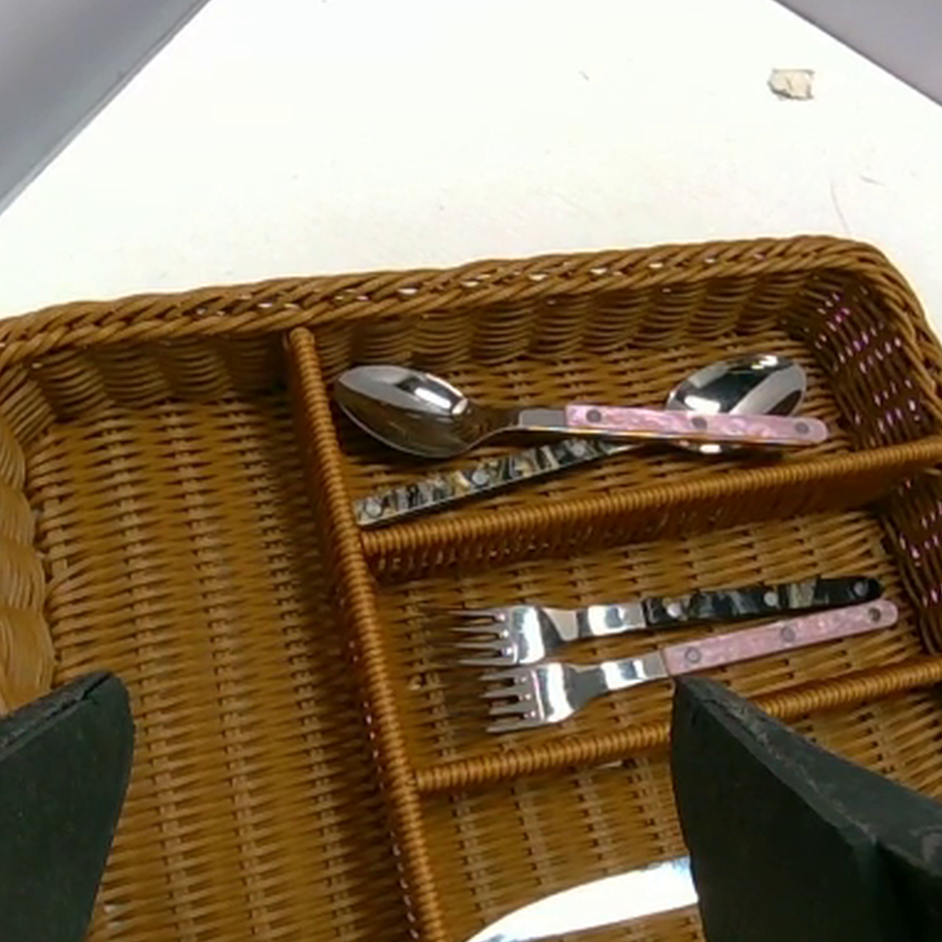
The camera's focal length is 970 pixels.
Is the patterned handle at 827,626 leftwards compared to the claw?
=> no
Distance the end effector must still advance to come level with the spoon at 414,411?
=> 8.5 inches
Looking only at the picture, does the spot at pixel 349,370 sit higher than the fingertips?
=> yes
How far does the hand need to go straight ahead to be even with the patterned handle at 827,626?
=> 6.6 inches
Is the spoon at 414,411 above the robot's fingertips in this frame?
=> yes
